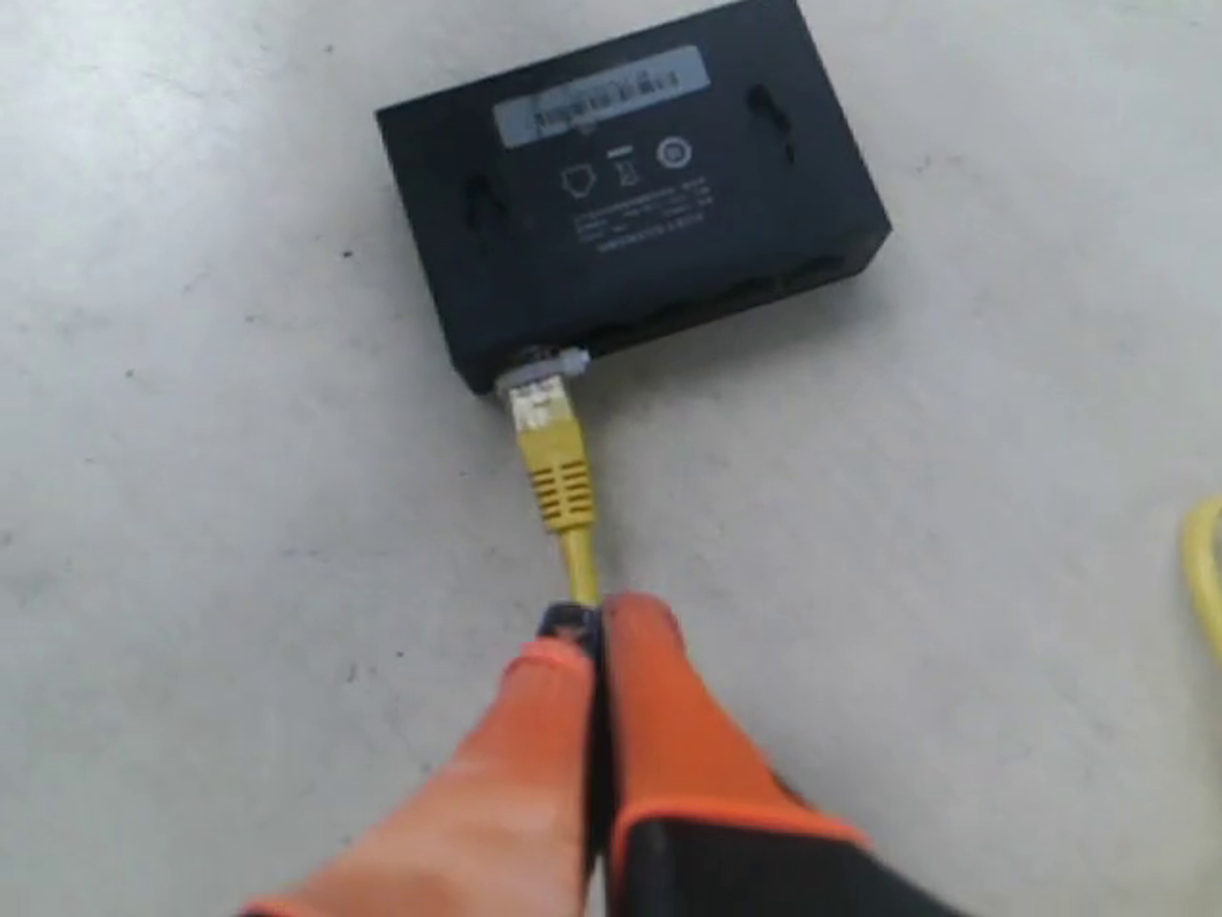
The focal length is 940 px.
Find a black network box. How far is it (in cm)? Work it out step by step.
Location: (663, 180)
Edges: (421, 254), (845, 121)
Span in the image = √((845 − 421)² + (254 − 121)²) = 444 px
Real span ≈ 7.9 cm
Depth = focal length × real span ÷ span in the image = 940 × 7.9 ÷ 444 = 16.7 cm
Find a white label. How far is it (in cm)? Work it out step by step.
Location: (652, 81)
Edges: (500, 128), (704, 65)
Span in the image = √((704 − 500)² + (128 − 65)²) = 214 px
Real span ≈ 3.9 cm
Depth = focal length × real span ÷ span in the image = 940 × 3.9 ÷ 214 = 17.1 cm
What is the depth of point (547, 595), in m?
0.175
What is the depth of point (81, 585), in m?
0.177
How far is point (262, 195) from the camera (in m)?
0.193
